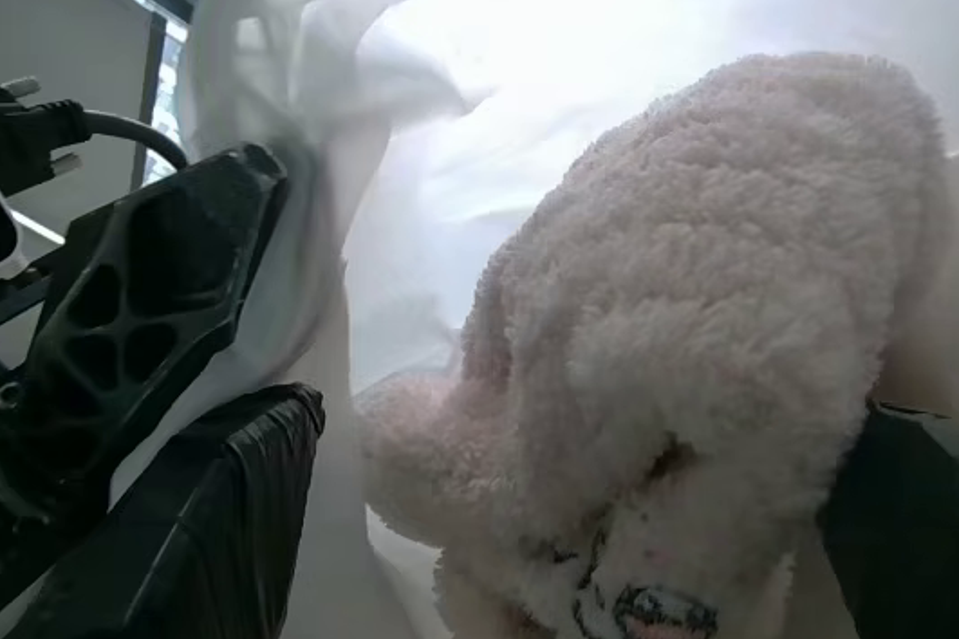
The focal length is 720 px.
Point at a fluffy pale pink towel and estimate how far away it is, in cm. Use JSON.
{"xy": [707, 361], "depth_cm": 7.0}
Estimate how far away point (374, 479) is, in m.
0.106
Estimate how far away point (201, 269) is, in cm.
11.1
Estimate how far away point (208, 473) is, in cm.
7.1
